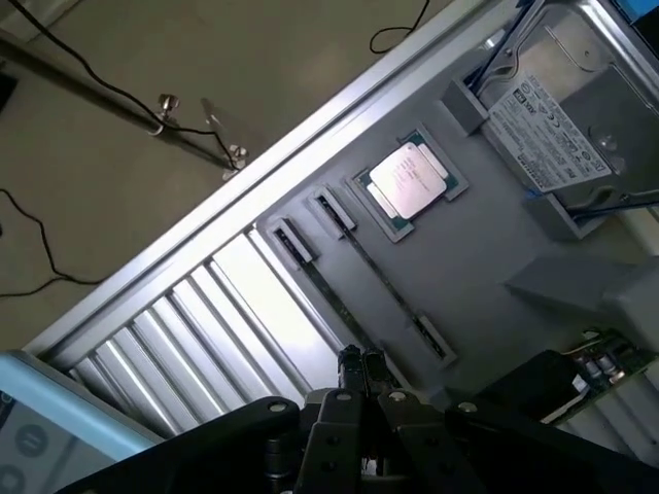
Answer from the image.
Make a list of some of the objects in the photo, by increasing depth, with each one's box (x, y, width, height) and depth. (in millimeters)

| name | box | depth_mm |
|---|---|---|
| silver hard drive | [473, 0, 186, 210] | 174 |
| black cable | [570, 200, 89, 20] | 228 |
| grey plastic holder | [441, 79, 164, 163] | 260 |
| grey plastic holder | [418, 315, 39, 53] | 264 |
| grey plastic holder | [307, 186, 49, 54] | 270 |
| grey plastic holder | [269, 218, 46, 53] | 272 |
| blue control panel | [0, 393, 114, 101] | 278 |

